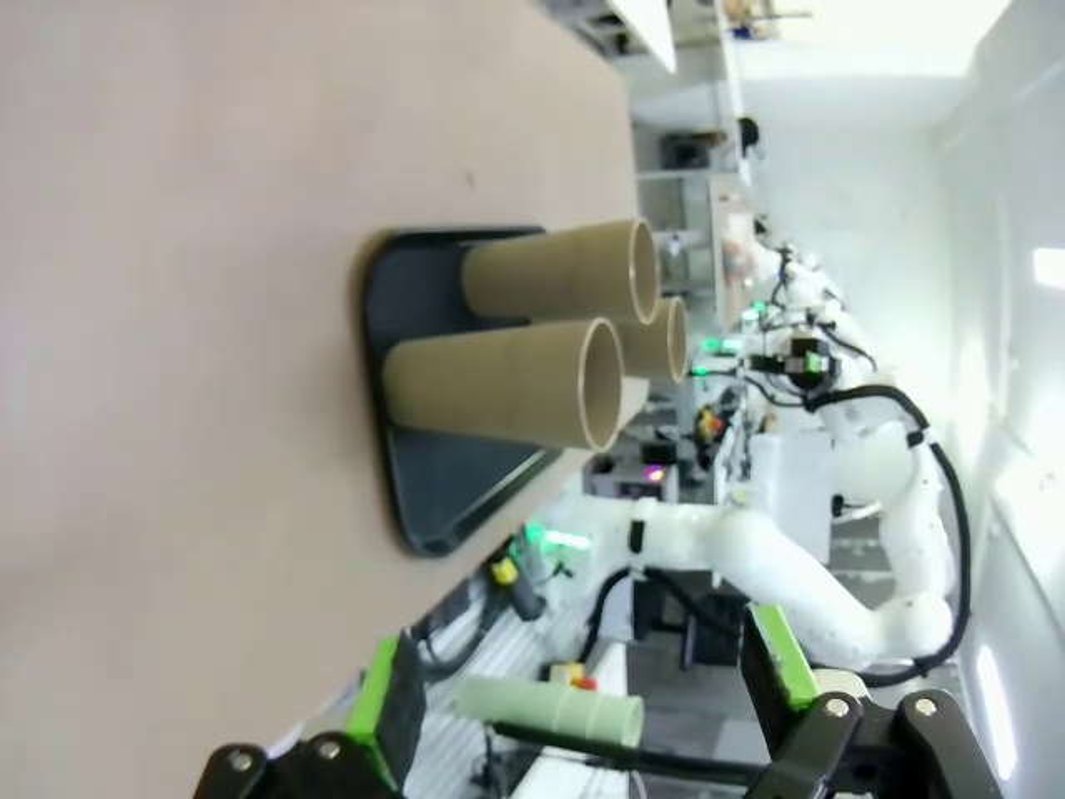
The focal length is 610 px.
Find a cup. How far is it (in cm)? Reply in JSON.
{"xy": [596, 270], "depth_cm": 45.9}
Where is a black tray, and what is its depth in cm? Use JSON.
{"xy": [450, 481], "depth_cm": 51.7}
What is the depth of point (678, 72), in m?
3.480
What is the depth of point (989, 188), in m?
3.214
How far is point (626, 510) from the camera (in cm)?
99.2
